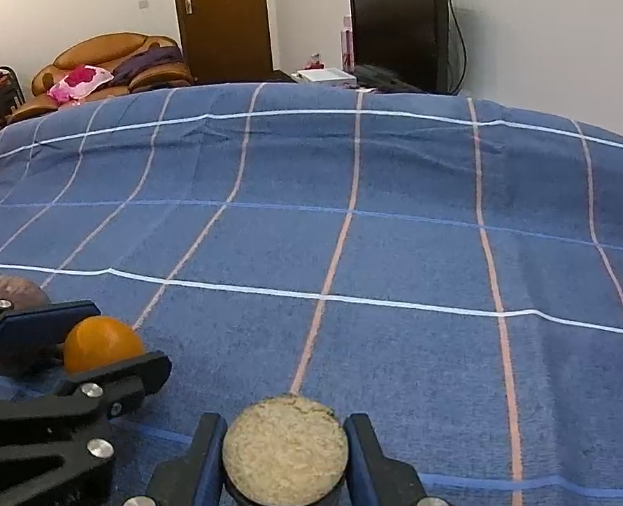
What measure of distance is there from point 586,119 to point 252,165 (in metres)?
1.074

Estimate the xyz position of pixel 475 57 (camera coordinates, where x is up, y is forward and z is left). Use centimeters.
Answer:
(72.6, 137.1, -59.9)

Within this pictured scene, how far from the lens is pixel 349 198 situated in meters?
0.300

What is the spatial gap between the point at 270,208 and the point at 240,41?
4.312 m

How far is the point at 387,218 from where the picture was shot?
279 mm

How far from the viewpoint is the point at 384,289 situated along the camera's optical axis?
21.9 centimetres

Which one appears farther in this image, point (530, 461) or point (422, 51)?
point (422, 51)

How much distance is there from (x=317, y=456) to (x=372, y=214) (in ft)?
0.669

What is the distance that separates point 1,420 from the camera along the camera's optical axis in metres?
0.087

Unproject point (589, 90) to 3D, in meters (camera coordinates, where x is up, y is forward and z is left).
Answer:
(0.465, 0.923, -0.749)

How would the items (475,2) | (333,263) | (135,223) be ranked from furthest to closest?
(475,2) > (135,223) > (333,263)

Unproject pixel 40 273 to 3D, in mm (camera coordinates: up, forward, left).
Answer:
(-9, 250, 183)

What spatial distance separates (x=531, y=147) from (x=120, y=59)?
387.7 centimetres

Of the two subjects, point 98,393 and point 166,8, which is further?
point 166,8

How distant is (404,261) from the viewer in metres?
0.240

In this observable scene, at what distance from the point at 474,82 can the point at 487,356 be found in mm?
1520

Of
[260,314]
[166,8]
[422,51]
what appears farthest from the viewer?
[166,8]

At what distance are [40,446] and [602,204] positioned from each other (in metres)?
0.348

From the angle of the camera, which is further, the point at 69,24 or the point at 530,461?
the point at 69,24

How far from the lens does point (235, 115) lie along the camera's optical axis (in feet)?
1.123

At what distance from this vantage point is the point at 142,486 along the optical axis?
13.1 cm

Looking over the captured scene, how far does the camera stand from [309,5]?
2.944 m

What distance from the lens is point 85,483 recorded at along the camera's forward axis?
0.085 m
